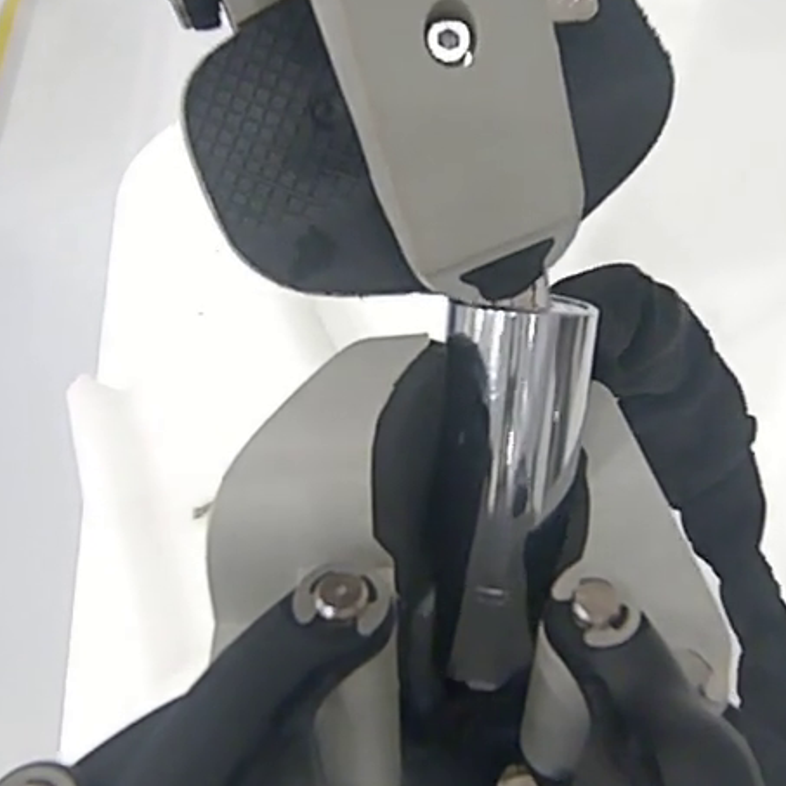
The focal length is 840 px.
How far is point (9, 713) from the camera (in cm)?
146.0
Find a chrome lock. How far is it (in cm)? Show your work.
Location: (530, 412)
Opposite edges: (522, 294), (524, 668)
Apparent size = √((524 - 522)² + (668 - 294)²) = 374 px
Real size ≈ 4.7 cm
Depth = focal length × real size / apparent size = 840 × 4.7 / 374 = 10.6 cm
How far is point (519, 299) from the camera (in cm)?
10.1
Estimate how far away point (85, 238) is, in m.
2.062
